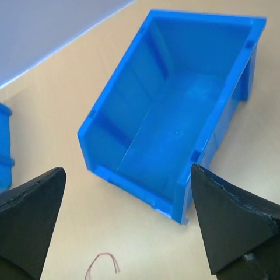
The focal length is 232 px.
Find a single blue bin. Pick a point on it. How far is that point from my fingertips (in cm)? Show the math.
Where the fingertips would meet: at (127, 171), depth ~ 14.9 cm
Single blue bin: at (181, 117), depth ~ 36.5 cm
Forward = object depth - fingertip depth = 36.5 - 14.9 = 21.6 cm
Right of the fingertips ~ 7.8 cm
Down from the fingertips ~ -5.7 cm
Straight-line distance = sqrt(forward**2 + right**2 + down**2) = sqrt(21.6**2 + 7.8**2 + (-5.7)**2) = 23.7 cm
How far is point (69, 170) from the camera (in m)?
0.413
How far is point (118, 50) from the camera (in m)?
0.481
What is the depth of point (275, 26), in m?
0.367
